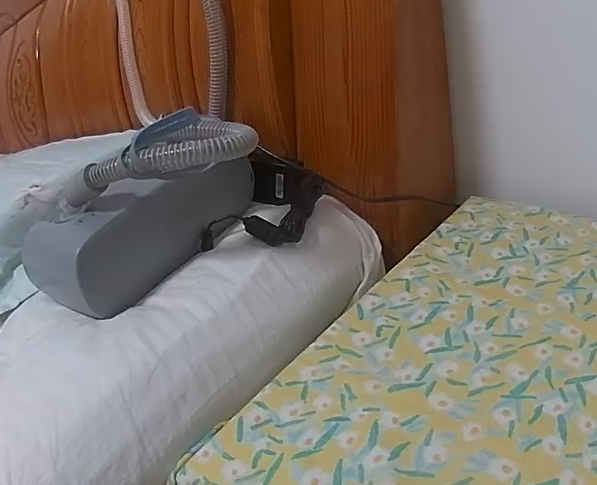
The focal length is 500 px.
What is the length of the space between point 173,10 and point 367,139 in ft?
1.12

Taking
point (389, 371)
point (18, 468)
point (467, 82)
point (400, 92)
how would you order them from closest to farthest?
point (18, 468), point (389, 371), point (400, 92), point (467, 82)

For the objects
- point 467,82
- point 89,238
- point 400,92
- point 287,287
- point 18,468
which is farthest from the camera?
point 467,82

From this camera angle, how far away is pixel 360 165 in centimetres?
56.8

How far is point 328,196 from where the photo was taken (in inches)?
23.49

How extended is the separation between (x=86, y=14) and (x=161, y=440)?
2.516 ft

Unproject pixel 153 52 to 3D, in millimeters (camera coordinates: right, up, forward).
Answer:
(-211, 285, 675)

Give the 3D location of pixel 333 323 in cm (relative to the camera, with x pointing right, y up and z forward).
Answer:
(3.2, -7.4, 45.1)

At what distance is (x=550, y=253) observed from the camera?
0.49 meters

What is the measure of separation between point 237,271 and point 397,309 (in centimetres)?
15.4

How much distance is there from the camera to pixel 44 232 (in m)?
0.46

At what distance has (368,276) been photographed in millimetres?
539

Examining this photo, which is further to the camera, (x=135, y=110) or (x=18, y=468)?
(x=135, y=110)

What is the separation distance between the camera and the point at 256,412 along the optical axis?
37.1cm

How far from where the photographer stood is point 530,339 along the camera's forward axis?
15.25 inches

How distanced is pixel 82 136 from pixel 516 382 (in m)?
0.85

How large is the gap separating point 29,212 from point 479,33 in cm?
59.9

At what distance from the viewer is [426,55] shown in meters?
0.55

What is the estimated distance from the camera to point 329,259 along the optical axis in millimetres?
511

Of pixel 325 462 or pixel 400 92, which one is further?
pixel 400 92

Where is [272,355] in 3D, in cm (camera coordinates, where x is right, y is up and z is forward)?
(-2.3, -9.9, 43.2)

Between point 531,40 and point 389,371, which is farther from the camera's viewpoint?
point 531,40

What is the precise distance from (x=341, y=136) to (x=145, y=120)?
30.0 cm
